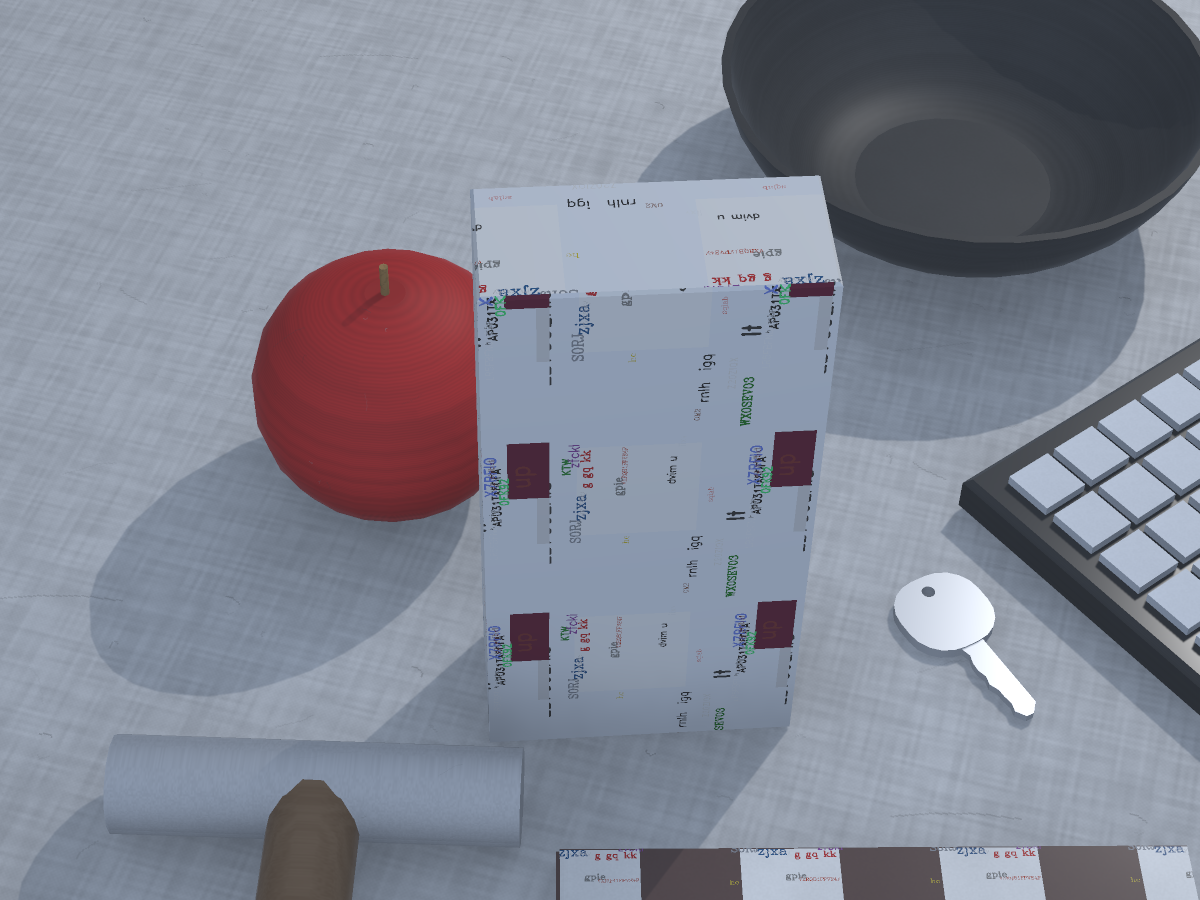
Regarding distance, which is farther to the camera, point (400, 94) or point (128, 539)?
point (400, 94)

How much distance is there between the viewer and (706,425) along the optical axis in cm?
59.5

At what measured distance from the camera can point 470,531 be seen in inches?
29.06

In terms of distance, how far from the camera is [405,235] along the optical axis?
2.715 feet

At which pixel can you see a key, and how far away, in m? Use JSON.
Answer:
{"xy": [958, 632], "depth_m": 0.710}

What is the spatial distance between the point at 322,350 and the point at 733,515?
0.460ft

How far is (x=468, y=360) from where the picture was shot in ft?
2.282

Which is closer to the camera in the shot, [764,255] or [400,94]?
[764,255]

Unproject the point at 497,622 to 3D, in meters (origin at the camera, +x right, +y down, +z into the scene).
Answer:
(-0.027, 0.046, 0.645)

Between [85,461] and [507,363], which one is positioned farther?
[85,461]

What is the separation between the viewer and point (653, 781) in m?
0.677

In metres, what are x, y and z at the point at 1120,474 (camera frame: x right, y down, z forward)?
(0.157, 0.007, 0.735)

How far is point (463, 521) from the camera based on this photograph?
0.741 meters

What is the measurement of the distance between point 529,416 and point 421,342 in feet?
0.362

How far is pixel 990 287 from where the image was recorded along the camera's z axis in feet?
2.673

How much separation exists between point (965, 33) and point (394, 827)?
0.386 metres

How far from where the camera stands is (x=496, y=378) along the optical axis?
57.8cm

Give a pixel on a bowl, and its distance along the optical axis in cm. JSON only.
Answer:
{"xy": [971, 121], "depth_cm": 86.7}

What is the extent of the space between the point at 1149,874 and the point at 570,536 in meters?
0.180
